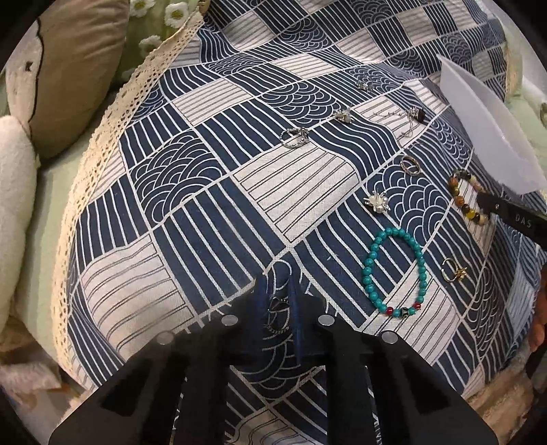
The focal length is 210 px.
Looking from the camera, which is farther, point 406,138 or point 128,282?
point 406,138

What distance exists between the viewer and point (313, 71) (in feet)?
0.729

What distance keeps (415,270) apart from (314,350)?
0.110m

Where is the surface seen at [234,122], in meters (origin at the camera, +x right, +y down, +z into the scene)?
(-0.035, -0.098, 0.177)

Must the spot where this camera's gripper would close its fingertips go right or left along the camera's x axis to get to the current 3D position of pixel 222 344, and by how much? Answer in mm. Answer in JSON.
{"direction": "left", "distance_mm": 18}

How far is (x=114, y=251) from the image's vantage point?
127mm

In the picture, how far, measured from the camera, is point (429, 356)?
0.332 feet

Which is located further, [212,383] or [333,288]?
[333,288]

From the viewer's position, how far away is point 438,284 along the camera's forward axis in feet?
0.399

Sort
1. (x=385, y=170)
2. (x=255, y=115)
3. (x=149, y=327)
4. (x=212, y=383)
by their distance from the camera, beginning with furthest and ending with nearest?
(x=255, y=115) > (x=385, y=170) > (x=149, y=327) > (x=212, y=383)

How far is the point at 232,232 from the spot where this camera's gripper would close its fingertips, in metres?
0.041

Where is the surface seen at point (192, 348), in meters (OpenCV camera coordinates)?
(-0.029, 0.043, 0.063)

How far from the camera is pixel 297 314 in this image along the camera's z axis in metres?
0.085

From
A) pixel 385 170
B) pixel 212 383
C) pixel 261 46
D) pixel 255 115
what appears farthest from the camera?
pixel 261 46

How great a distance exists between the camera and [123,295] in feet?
0.383

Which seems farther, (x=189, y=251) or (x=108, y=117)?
(x=108, y=117)

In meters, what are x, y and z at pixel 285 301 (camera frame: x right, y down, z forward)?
(0.008, 0.044, 0.121)

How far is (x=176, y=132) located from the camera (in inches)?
6.83

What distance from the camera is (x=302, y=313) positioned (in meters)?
0.086

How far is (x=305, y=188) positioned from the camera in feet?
0.489

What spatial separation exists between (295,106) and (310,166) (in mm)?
81

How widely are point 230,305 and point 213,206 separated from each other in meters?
0.068

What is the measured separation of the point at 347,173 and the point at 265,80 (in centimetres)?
15.8

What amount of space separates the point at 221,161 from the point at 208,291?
9.9cm

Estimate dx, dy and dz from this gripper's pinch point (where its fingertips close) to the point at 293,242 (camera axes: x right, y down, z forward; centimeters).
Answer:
(1.4, -2.5, 0.4)

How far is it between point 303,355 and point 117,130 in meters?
0.267

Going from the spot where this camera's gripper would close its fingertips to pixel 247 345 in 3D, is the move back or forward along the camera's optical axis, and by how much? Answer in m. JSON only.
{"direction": "back", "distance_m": 0.062}
